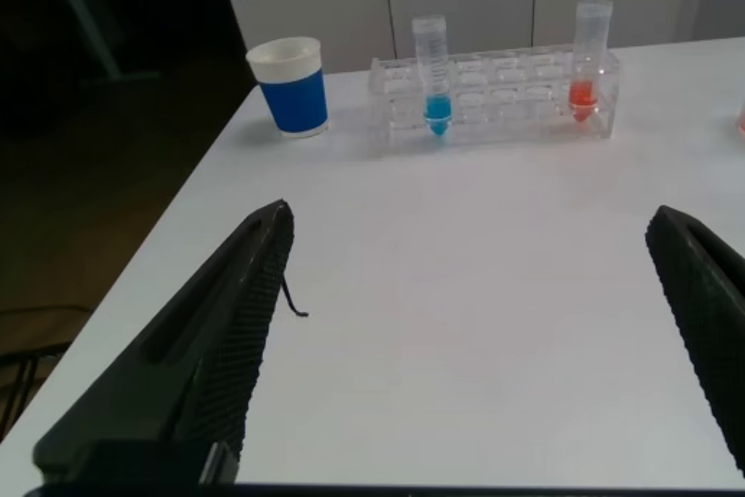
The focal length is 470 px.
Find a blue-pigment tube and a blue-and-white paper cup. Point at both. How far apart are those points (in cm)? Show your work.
Blue-pigment tube: at (429, 26), depth ≈ 43.5 cm
Blue-and-white paper cup: at (285, 61), depth ≈ 46.7 cm
Difference in the image plane ≈ 14.6 cm
Depth difference = 46.7 − 43.5 = 3.2 cm
Total distance = √(difference in the image plane² + depth difference²) = √(14.6² + 3.2²) = 14.9 cm
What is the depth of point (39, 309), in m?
1.461
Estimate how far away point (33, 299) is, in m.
1.498
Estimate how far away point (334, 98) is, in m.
0.600
